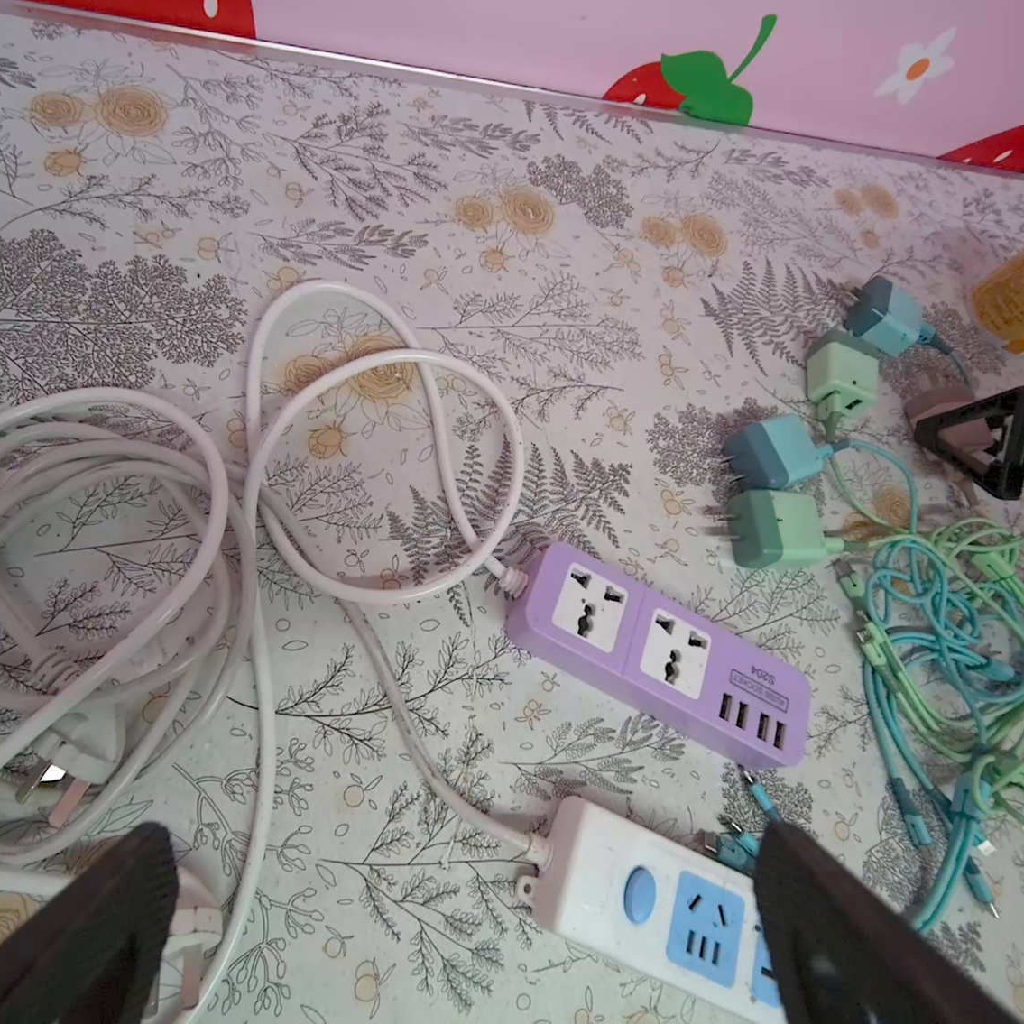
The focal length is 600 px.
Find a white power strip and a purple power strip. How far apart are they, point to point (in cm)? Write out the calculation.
White power strip: at (654, 905), depth ≈ 26.6 cm
Purple power strip: at (588, 620), depth ≈ 30.5 cm
Offset in the image plane ≈ 11.2 cm
Depth offset = 30.5 − 26.6 = 3.9 cm
Straight-line distance = √(offset in the image plane² + depth offset²) = √(11.2² + 3.9²) = 11.9 cm
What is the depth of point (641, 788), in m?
0.312
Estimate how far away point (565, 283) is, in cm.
42.0
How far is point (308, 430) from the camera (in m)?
0.335
